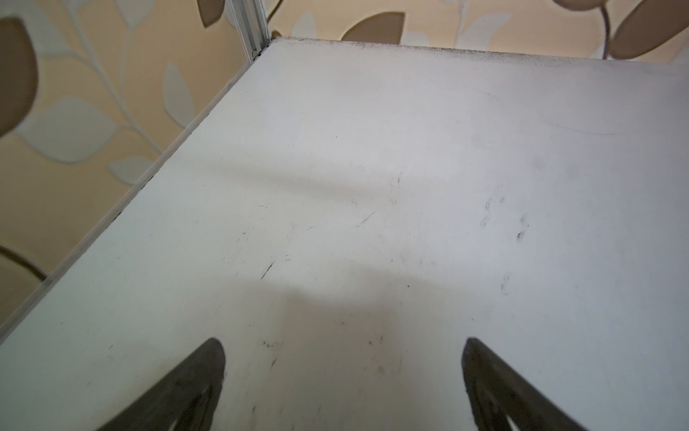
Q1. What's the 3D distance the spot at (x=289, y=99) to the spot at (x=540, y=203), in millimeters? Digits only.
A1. 266

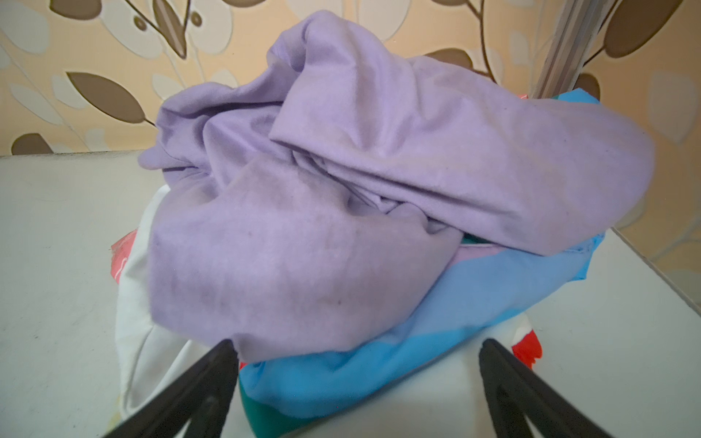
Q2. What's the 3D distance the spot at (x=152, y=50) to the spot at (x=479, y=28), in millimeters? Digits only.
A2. 513

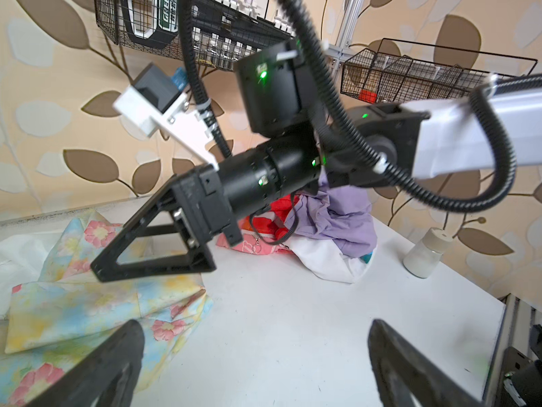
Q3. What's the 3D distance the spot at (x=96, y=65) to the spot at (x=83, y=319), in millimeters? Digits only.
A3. 427

